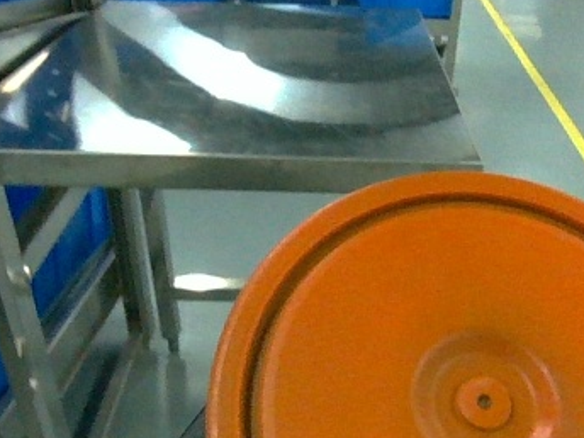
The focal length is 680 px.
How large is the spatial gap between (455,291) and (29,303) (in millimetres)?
788

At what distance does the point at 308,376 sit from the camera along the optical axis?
6.5 cm

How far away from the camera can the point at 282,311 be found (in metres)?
0.066

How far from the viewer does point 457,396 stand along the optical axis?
0.065m

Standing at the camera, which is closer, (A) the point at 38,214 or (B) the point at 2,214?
(B) the point at 2,214

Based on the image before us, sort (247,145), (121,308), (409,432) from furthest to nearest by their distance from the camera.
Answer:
(121,308)
(247,145)
(409,432)

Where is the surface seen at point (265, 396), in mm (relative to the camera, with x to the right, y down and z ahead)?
(-2, 17, 65)

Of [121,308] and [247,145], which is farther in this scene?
[121,308]

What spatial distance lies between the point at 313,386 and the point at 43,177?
650 millimetres

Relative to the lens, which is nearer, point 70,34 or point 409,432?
point 409,432

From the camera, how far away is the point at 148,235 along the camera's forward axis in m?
1.381

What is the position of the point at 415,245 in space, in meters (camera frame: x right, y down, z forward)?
(0.012, 0.003, 0.065)

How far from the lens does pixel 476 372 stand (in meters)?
0.065

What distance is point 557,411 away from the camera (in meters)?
0.064

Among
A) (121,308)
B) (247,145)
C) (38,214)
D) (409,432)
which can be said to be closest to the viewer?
(409,432)

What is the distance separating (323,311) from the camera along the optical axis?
6.5 centimetres

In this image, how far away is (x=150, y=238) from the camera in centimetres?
138.7

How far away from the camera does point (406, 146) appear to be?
68.7 cm

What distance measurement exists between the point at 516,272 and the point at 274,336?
0.079 feet

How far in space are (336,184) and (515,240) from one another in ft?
1.987

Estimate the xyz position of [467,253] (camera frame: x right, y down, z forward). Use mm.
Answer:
(17, 3, 65)

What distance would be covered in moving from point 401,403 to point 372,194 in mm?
20
